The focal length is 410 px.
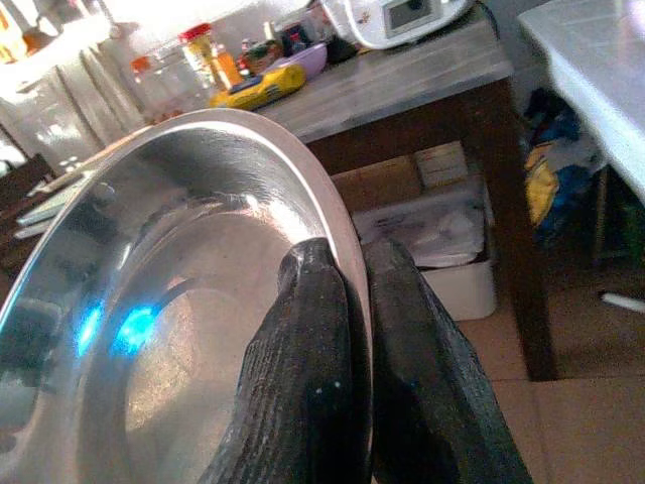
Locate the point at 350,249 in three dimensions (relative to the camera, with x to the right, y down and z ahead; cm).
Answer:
(0.6, 0.3, 8.3)

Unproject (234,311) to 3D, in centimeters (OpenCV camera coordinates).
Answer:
(-3.0, 2.6, 14.2)

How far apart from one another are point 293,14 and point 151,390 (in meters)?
1.199

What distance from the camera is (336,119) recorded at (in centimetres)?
63.8

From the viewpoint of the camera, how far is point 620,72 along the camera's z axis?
0.368 metres

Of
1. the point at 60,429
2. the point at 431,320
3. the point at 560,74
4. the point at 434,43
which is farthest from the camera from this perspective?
the point at 434,43

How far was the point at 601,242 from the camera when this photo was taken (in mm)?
1017

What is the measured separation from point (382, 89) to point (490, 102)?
0.600 feet

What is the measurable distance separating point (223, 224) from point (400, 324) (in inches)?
4.14

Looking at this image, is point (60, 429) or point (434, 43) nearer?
point (60, 429)

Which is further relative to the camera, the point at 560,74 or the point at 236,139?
the point at 560,74

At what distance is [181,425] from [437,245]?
91.8 centimetres

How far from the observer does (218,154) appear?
0.137 metres

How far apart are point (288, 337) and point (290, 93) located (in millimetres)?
995

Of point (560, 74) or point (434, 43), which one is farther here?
point (434, 43)

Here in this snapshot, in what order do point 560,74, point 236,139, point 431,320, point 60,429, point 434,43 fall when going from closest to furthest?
point 431,320
point 236,139
point 60,429
point 560,74
point 434,43

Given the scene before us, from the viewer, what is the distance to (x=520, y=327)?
2.680 ft

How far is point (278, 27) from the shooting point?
3.797 feet

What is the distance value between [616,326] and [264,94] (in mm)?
974

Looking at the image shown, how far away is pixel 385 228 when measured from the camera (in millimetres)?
1150

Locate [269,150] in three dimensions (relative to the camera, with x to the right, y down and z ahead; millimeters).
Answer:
(-14, -23, 112)

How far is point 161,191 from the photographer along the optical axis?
6.40 inches

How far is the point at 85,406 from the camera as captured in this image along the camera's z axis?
16.4cm
